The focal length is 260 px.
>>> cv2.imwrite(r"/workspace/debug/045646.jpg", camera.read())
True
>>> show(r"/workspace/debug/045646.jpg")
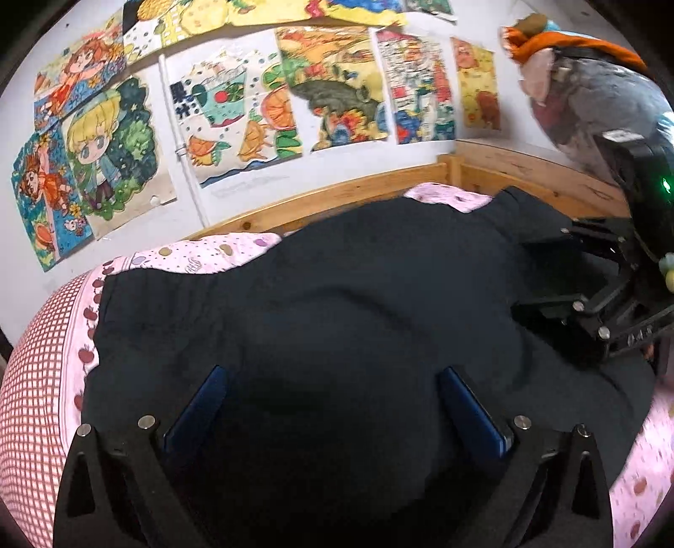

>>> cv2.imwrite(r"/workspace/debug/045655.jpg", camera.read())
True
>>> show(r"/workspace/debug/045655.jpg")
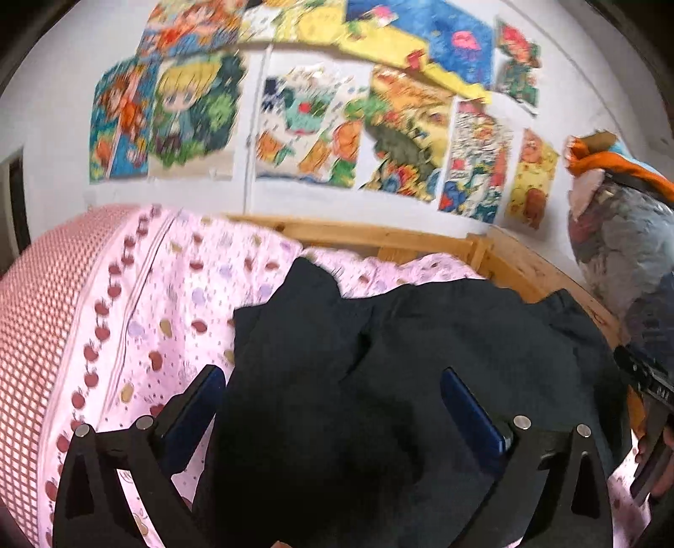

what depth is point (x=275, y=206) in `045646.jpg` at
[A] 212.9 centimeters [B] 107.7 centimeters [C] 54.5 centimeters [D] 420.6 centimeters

[C] 54.5 centimeters

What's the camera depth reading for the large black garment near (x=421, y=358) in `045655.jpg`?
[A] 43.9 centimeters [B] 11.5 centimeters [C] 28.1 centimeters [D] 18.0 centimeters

[D] 18.0 centimeters

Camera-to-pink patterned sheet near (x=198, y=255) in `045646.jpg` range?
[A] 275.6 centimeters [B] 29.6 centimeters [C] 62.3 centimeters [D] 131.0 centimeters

[B] 29.6 centimeters

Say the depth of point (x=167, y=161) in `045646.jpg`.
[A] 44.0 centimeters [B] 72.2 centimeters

[A] 44.0 centimeters

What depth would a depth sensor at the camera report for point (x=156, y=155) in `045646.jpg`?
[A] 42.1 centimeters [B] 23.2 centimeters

[A] 42.1 centimeters

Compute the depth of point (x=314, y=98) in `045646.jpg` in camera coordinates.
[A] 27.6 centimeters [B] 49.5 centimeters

[B] 49.5 centimeters

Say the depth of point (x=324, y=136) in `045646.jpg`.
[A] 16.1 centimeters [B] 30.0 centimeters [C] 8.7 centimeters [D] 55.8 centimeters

[D] 55.8 centimeters

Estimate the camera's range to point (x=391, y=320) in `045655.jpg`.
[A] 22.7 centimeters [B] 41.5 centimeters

[A] 22.7 centimeters

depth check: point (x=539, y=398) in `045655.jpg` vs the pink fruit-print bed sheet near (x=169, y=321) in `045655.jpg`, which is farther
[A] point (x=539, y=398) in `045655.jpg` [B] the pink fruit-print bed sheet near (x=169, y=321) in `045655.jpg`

[B] the pink fruit-print bed sheet near (x=169, y=321) in `045655.jpg`

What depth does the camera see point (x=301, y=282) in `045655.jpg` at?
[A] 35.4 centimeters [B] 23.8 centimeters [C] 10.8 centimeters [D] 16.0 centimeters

[B] 23.8 centimeters

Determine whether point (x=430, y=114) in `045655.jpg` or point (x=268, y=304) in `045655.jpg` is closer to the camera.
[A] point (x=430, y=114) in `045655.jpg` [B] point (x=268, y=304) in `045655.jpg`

[B] point (x=268, y=304) in `045655.jpg`

